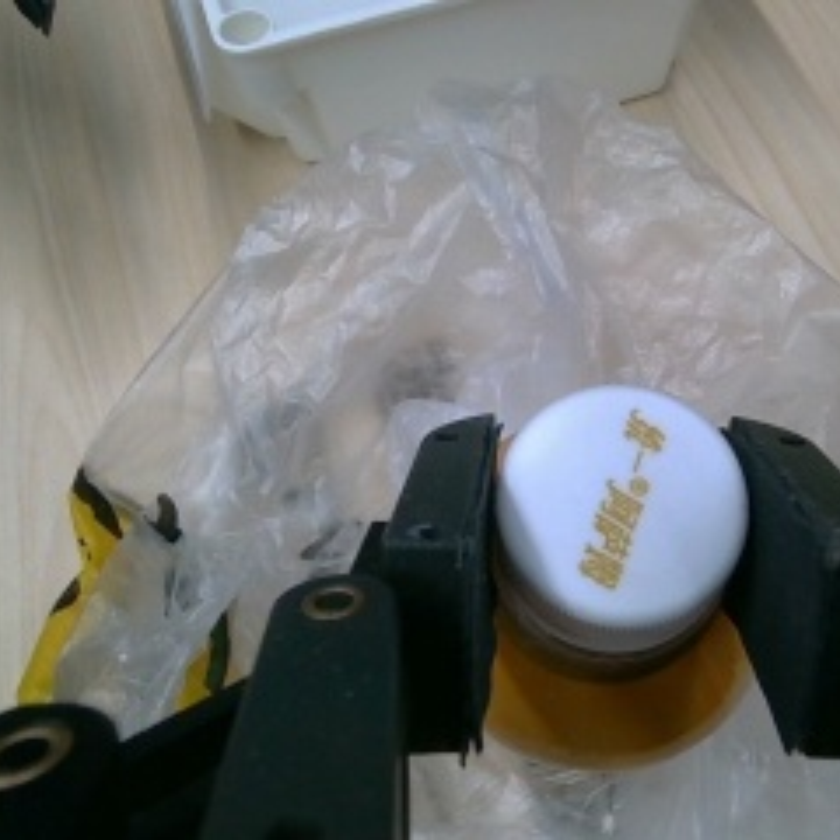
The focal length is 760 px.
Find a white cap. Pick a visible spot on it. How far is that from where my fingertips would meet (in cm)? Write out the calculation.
Where the fingertips would meet: at (595, 464), depth: about 11.2 cm
White cap: at (621, 498), depth: about 7.3 cm
Ahead = object depth - fingertip depth = 7.3 - 11.2 = -3.9 cm
Right of the fingertips: about -0.1 cm
Down from the fingertips: about 0.1 cm
Total distance = sqrt(ahead^2 + right^2 + down^2) = sqrt((-3.9)^2 + (-0.1)^2 + 0.1^2) = 3.9 cm
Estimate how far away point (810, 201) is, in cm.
31.3
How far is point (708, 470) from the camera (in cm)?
7.5
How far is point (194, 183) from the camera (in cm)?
31.4
